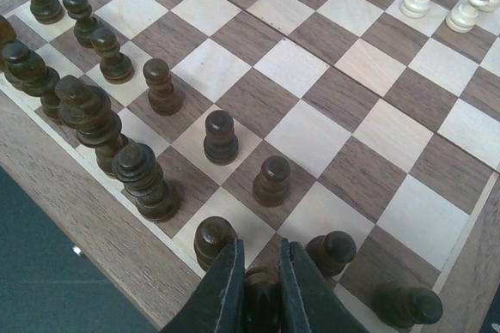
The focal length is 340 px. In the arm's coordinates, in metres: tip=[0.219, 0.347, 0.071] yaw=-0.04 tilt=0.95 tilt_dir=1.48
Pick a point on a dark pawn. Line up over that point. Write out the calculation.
Dark pawn: at (45, 8)
Where the gripper would land: (261, 262)
Offset right in the picture ≈ -0.111 m
Offset up in the picture ≈ 0.131 m
Picture right, in the arm's axes = (cos(yaw), sin(yaw)) = (cos(-0.04), sin(-0.04)) = (0.999, -0.040)
Picture up, in the arm's axes = (-sin(yaw), cos(yaw)) = (0.040, 0.999)
Move = offset right · picture right + offset up · picture up = -0.111 · (0.999, -0.040) + 0.131 · (0.040, 0.999) = (-0.106, 0.135) m
New position = tip + move = (0.219, 0.347) + (-0.106, 0.135) = (0.113, 0.482) m
Length of the move = √((-0.106)² + 0.135²) = 0.172 m
Lined up already (within 0.02 m)? 0.172 ≥ 0.02, so no
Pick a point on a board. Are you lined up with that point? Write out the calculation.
Board: at (395, 114)
Where the gripper would land: (261, 262)
Offset right in the picture ≈ 0.070 m
Offset up in the picture ≈ 0.078 m
Picture right, in the arm's axes = (cos(yaw), sin(yaw)) = (cos(-0.04), sin(-0.04)) = (0.999, -0.040)
Picture up, in the arm's axes = (-sin(yaw), cos(yaw)) = (0.040, 0.999)
Move = offset right · picture right + offset up · picture up = 0.070 · (0.999, -0.040) + 0.078 · (0.040, 0.999) = (0.073, 0.075) m
New position = tip + move = (0.219, 0.347) + (0.073, 0.075) = (0.292, 0.422) m
Length of the move = √(0.073² + 0.075²) = 0.105 m
Lined up (within 0.02 m)? 0.105 ≥ 0.02, so no
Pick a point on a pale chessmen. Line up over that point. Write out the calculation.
Pale chessmen: at (416, 3)
Where the gripper would land: (261, 262)
Offset right in the picture ≈ 0.093 m
Offset up in the picture ≈ 0.149 m
Picture right, in the arm's axes = (cos(yaw), sin(yaw)) = (cos(-0.04), sin(-0.04)) = (0.999, -0.040)
Picture up, in the arm's axes = (-sin(yaw), cos(yaw)) = (0.040, 0.999)
Move = offset right · picture right + offset up · picture up = 0.093 · (0.999, -0.040) + 0.149 · (0.040, 0.999) = (0.099, 0.145) m
New position = tip + move = (0.219, 0.347) + (0.099, 0.145) = (0.318, 0.492) m
Length of the move = √(0.099² + 0.145²) = 0.176 m
Lined up already (within 0.02 m)? 0.176 ≥ 0.02, so no
